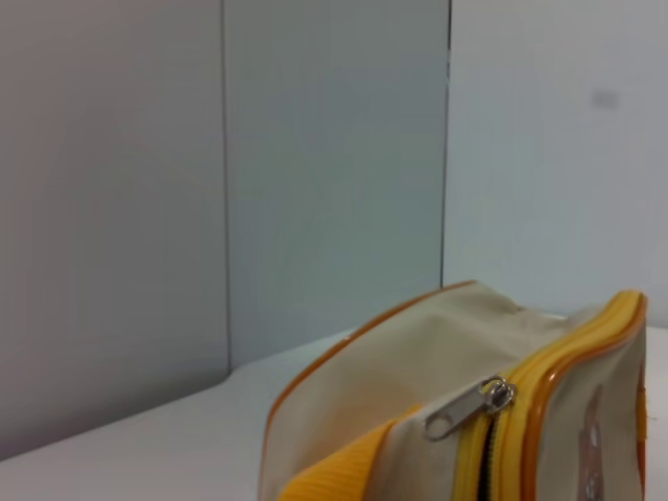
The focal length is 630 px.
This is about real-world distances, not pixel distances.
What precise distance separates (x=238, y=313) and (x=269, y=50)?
0.805 ft

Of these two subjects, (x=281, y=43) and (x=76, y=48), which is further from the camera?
(x=281, y=43)

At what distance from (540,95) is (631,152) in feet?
0.41

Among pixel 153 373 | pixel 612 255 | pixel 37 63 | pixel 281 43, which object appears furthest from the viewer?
pixel 612 255

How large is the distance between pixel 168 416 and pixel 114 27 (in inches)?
11.55

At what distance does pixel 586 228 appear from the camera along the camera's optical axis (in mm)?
756

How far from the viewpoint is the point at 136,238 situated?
49.7 cm

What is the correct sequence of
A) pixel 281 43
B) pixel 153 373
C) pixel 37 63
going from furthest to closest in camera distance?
1. pixel 281 43
2. pixel 153 373
3. pixel 37 63

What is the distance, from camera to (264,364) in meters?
0.60

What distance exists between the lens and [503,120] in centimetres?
80.1

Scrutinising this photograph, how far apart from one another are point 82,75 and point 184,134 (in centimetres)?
9.4

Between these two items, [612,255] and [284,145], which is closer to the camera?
[284,145]

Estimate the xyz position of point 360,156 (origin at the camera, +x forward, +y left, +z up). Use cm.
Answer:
(71.1, -3.8, 10.9)

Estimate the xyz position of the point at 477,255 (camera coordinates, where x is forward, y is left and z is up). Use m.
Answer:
(0.839, -0.198, -0.002)

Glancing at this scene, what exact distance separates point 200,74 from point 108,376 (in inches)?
10.01

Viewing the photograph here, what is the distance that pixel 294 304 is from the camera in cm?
64.9

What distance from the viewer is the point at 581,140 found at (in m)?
0.75

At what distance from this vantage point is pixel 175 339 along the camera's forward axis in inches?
21.07

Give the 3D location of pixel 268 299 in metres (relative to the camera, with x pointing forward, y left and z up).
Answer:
(0.618, 0.057, -0.044)

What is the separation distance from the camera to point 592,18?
2.389 feet

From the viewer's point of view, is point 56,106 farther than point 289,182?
No

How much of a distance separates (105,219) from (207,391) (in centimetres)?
17.0

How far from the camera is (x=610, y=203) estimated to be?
738mm
